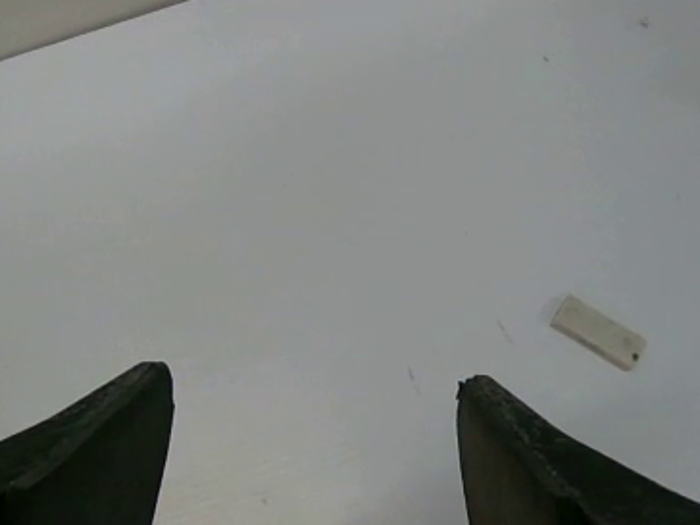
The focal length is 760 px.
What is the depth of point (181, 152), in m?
0.504
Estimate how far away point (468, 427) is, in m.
0.134
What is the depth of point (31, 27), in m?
0.517
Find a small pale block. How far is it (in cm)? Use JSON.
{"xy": [577, 320], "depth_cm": 45.5}
